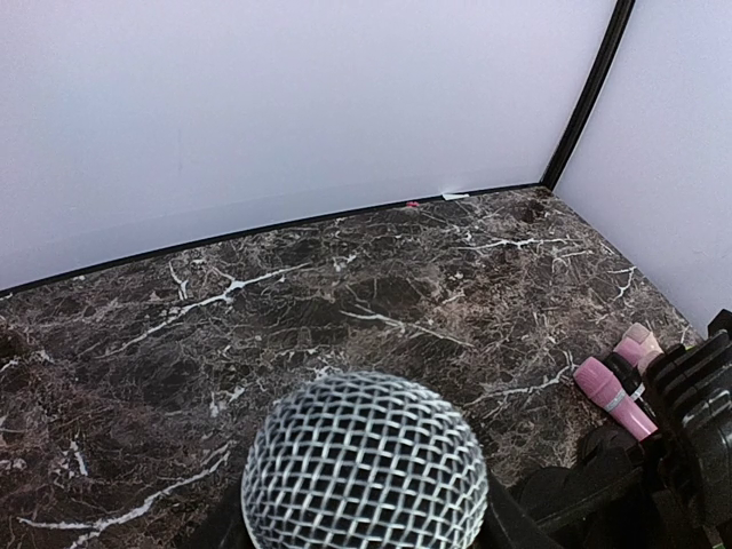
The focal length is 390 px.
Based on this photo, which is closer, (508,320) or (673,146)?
(508,320)

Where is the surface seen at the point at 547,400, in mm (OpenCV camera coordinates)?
(232, 151, 423)

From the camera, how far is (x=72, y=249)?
1.408ft

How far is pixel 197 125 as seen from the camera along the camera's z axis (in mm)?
421

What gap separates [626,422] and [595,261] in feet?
1.233

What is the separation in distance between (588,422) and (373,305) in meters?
0.314

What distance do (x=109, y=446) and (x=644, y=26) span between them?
1134mm

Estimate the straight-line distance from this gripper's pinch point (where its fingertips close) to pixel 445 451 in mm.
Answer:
38

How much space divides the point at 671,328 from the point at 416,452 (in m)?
0.778

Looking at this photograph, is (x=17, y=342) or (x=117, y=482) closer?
(x=117, y=482)

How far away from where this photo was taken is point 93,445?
0.953 ft

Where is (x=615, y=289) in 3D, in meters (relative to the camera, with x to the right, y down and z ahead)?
(0.479, 0.025, 0.617)

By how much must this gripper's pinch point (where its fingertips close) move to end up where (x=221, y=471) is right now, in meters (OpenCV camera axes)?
(-0.124, 0.121, 0.216)

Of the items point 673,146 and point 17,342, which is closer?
point 17,342

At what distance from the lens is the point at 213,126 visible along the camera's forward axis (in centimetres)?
43.3

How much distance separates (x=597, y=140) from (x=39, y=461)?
3.698 feet

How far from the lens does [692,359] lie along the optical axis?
0.223 feet

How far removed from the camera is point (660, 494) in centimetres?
9.9

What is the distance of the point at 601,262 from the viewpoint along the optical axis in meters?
0.670

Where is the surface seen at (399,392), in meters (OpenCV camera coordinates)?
(0.008, 0.022, 0.072)

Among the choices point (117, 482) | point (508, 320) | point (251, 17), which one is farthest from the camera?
point (508, 320)

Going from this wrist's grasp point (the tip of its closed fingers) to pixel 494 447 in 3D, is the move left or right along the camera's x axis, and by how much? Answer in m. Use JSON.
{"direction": "right", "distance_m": 0.144}

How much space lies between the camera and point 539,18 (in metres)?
0.537

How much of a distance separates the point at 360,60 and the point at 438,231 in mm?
297

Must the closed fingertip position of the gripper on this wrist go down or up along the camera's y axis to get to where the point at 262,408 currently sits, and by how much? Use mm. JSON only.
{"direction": "down", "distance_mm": 76}

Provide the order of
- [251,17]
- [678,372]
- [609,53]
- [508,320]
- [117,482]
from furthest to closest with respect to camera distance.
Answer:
[609,53] → [508,320] → [251,17] → [117,482] → [678,372]

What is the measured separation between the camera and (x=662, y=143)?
628mm
